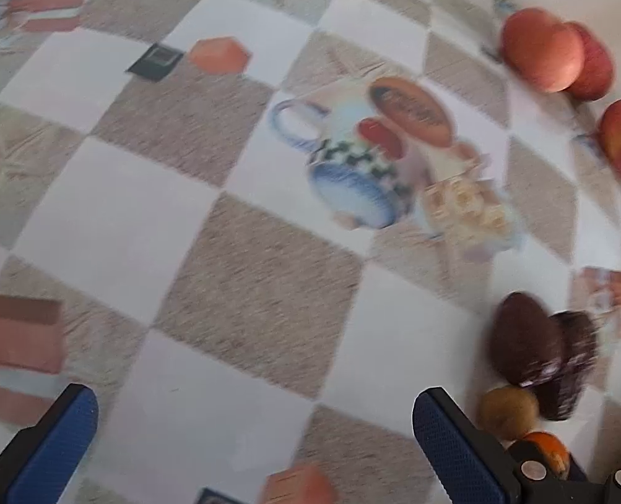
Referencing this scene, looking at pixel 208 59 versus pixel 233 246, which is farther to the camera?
pixel 208 59

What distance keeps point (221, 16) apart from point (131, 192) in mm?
118

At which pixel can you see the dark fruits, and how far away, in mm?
(525, 339), 141 mm

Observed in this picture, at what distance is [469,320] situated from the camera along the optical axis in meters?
0.16

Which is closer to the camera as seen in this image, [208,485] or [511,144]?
[208,485]

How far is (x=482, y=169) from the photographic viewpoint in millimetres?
192

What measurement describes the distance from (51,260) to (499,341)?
0.19 meters

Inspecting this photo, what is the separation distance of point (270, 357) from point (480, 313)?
0.334ft

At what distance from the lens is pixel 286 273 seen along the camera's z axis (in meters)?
0.14

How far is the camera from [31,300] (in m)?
0.11

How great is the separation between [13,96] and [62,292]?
10.9 cm

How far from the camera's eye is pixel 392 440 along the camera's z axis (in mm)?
135

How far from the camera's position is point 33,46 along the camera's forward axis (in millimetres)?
143

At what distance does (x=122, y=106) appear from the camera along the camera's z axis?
146mm

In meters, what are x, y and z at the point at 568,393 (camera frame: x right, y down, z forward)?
(0.130, 0.065, 0.146)

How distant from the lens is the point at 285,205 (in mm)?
153

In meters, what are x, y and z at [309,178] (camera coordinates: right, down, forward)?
(0.000, -0.031, 0.160)

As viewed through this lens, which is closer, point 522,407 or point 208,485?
point 208,485
